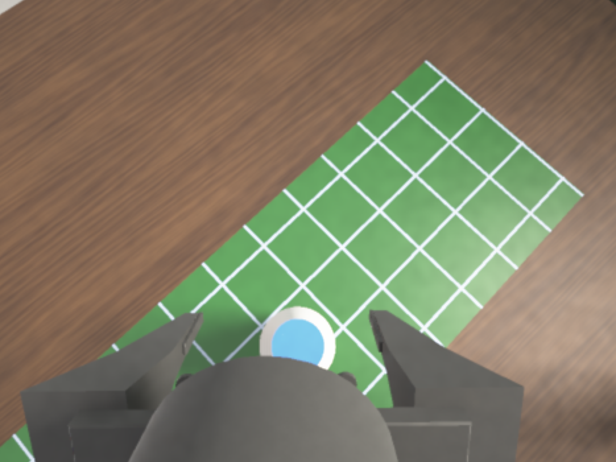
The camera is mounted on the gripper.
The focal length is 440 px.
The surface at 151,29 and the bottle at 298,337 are 0.373 m apart.
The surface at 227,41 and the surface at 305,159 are 0.153 m apart.
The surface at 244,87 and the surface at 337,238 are 0.179 m apart.
